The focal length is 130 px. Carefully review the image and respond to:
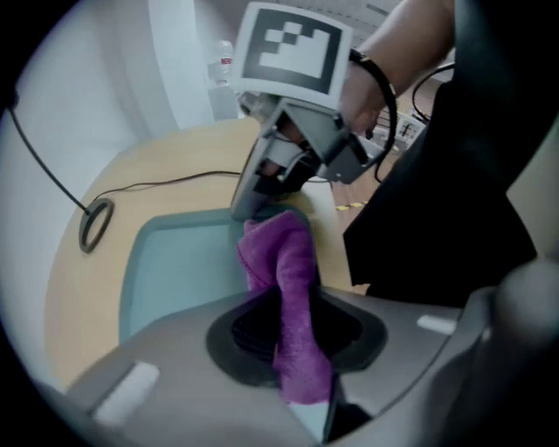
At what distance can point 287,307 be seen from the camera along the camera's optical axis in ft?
0.317

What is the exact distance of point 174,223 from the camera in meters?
0.152

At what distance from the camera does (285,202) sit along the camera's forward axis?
178 millimetres

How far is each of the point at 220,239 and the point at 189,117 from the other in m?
1.088

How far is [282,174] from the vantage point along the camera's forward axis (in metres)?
0.111

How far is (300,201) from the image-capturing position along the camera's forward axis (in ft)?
0.588

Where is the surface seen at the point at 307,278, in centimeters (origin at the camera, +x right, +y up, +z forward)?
(2.1, -5.0, 10.6)

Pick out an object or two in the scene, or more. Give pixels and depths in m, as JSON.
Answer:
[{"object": "tray", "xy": [174, 261], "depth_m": 0.128}, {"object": "purple cloth", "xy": [287, 254], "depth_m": 0.113}]

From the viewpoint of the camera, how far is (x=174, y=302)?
105 millimetres

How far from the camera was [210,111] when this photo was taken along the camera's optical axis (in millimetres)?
923

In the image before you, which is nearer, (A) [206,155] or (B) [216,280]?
(B) [216,280]

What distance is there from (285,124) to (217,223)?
134mm

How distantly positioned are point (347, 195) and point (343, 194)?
1.23 inches

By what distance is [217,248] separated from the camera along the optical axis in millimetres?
140

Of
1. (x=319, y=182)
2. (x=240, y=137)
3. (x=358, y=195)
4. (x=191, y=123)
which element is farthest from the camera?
(x=358, y=195)

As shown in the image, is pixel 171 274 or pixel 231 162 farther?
pixel 231 162

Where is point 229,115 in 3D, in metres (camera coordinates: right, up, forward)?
(-0.592, 1.166, 1.152)
